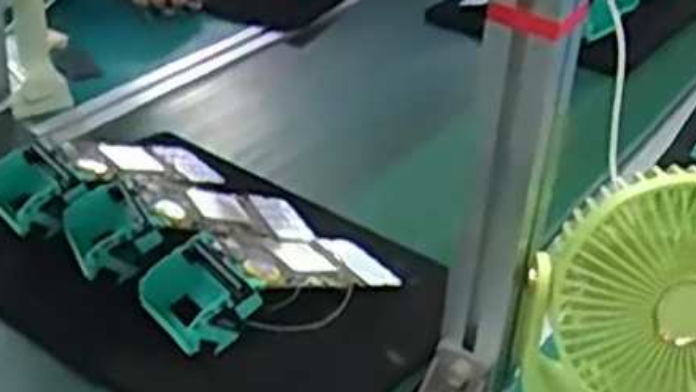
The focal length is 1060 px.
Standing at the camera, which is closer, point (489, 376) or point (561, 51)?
point (561, 51)

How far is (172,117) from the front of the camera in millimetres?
1390

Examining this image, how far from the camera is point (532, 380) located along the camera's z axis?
0.632m

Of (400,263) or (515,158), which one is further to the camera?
(400,263)

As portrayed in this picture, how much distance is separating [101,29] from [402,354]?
71.2 cm

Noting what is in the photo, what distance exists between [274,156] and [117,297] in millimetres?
693

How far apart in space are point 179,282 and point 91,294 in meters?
0.059

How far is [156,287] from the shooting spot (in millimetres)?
716

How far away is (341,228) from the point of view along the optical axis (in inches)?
32.45

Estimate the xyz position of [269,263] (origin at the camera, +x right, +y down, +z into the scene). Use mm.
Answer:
(-51, 45, 699)

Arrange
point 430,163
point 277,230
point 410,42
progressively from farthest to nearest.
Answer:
1. point 410,42
2. point 430,163
3. point 277,230

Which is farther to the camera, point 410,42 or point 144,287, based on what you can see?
point 410,42

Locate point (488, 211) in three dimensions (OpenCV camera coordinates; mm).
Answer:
(80, 9, 604)

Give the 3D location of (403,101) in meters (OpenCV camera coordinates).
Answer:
(0.068, -0.115, 1.289)

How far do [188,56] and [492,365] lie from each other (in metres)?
0.710

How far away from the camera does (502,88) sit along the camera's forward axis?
55.6cm

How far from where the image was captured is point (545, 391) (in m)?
0.627

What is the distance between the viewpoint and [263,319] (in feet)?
2.220

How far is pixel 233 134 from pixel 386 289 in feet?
2.193

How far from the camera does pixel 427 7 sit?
1.243m

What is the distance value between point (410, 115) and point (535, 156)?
73.5 centimetres

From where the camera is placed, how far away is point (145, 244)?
0.717m

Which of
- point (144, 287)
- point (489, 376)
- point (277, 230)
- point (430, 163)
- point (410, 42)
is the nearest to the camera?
point (489, 376)
